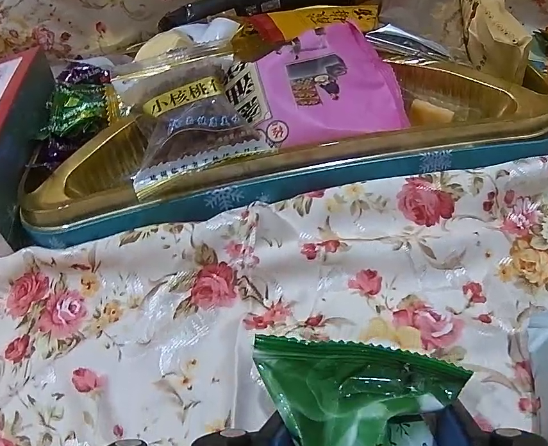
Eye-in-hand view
what is distance of the green snack packet at (363, 397) to the camera
A) 0.122 metres
B) 0.181 metres

A)

Looking at this photo, what's the depth of the spot at (106, 270)?
A) 0.037 metres
B) 0.217 metres
C) 0.067 metres
D) 0.120 metres

B)

Which sits in front relative to the camera, the spot at (250, 45) or the spot at (204, 273)?
A) the spot at (250, 45)
B) the spot at (204, 273)

B)

How far off is the spot at (216, 194) from whoever took this picture?
A) 0.040 metres
B) 0.122 metres
C) 0.070 metres
D) 0.214 metres

D)

What's the camera's distance to the spot at (375, 152)?
A) 0.215 metres
B) 0.348 metres

A)

